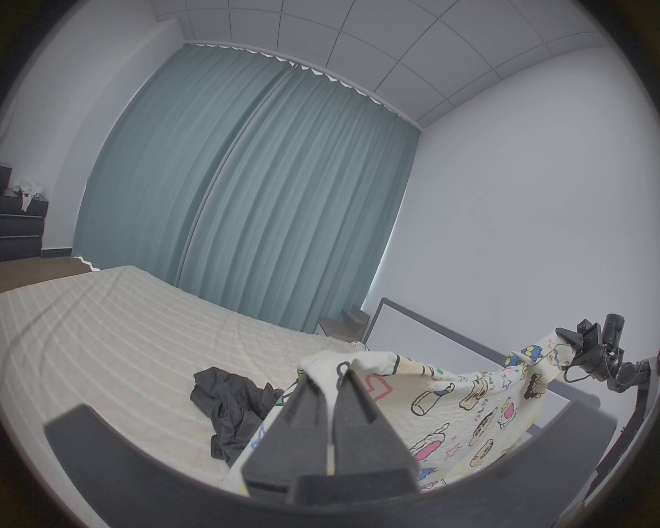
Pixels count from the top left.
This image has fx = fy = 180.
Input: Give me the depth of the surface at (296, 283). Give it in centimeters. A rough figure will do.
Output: 154 centimeters
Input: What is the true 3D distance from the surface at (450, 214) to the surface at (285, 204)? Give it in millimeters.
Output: 1284 millimeters
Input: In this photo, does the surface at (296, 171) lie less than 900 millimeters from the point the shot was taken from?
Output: No
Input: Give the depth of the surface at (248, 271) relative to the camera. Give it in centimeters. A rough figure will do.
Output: 141 centimeters
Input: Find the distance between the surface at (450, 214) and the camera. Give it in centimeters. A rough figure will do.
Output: 108 centimeters
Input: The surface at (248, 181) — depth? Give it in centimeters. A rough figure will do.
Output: 134 centimeters
